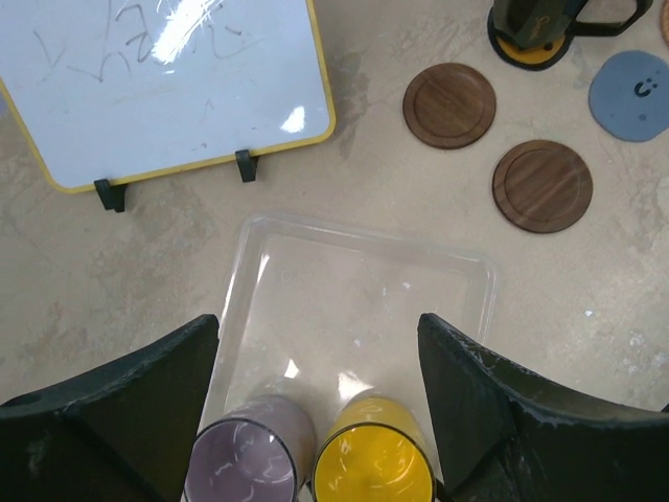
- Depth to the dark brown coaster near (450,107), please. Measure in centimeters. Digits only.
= 39.9
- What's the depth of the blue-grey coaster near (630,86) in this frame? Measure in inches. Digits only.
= 15.1
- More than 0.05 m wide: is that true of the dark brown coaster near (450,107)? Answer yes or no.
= yes
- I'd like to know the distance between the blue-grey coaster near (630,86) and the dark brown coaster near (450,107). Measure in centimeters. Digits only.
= 17.1
